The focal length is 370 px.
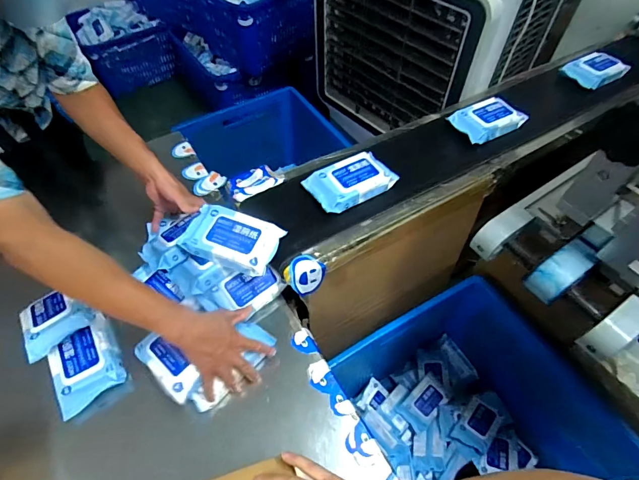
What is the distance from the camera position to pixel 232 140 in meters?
1.663

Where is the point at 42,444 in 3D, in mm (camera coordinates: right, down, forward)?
(-468, 345, 631)

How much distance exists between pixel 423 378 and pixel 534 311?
0.412 metres

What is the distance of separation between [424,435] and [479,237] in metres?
0.795

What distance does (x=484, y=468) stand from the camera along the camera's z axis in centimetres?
105.6

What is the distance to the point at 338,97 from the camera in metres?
1.491

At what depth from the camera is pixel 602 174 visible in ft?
1.695

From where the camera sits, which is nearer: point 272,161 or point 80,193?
point 80,193

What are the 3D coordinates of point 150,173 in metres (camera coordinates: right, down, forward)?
(-0.341, -0.134, 0.755)

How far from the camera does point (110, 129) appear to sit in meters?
0.767

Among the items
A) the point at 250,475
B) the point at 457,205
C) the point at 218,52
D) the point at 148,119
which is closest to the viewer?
the point at 250,475

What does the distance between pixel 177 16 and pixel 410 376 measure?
2145 mm

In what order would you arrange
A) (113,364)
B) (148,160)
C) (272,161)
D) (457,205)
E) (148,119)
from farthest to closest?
1. (148,119)
2. (272,161)
3. (457,205)
4. (148,160)
5. (113,364)

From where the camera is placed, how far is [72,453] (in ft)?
2.074

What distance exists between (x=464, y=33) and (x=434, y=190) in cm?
47.2

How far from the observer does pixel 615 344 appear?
0.541m

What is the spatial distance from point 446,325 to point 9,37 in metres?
1.326

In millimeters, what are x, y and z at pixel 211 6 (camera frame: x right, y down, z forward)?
(-502, -1089, 1743)

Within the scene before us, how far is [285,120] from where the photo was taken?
1.630 m

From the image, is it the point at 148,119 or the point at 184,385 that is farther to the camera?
the point at 148,119

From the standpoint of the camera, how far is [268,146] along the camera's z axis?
1.675 m

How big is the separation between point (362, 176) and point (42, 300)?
26.35 inches

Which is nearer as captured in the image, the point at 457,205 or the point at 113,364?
the point at 113,364
